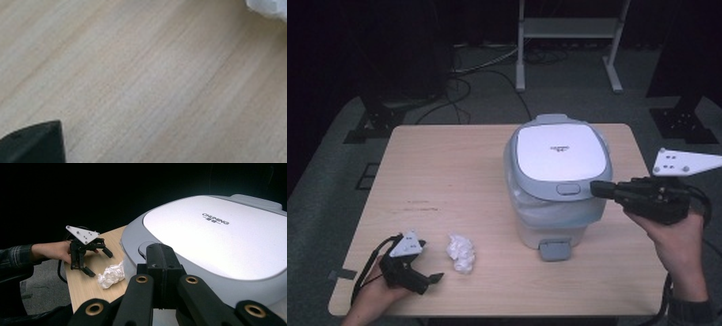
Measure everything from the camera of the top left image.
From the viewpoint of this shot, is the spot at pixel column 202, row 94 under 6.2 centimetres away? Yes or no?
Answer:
No
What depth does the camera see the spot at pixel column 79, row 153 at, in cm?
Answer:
11 centimetres
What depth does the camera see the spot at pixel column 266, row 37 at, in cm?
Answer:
12 centimetres
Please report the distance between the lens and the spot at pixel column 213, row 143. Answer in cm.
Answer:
10 centimetres
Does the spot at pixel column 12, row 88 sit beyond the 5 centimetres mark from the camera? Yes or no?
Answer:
Yes
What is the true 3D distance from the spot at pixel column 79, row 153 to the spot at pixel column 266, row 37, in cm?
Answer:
7 centimetres
